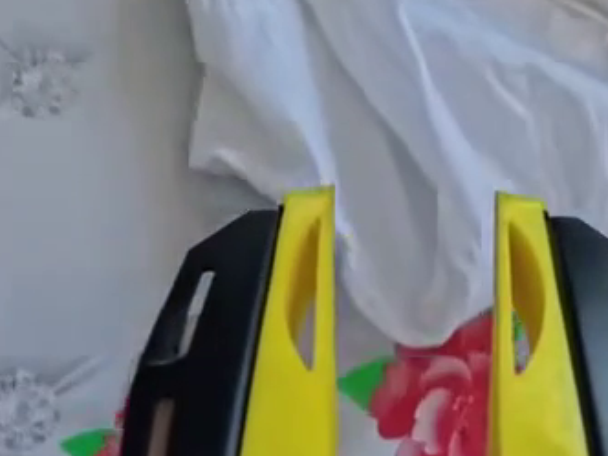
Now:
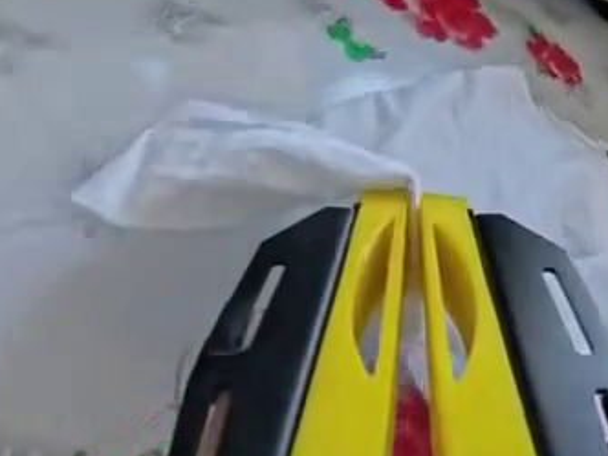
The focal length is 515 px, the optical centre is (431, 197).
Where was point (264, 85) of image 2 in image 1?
out of view
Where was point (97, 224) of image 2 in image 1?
out of view
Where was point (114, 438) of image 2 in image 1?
out of view
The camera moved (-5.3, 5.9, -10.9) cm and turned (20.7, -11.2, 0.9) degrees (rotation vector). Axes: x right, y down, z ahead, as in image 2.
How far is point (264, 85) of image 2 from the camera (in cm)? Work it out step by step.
Match in image 1: out of view, so can't triangulate
Depth ≈ 37.3 cm
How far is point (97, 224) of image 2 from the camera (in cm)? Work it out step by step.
Match in image 1: out of view, so can't triangulate
Depth ≈ 25.7 cm
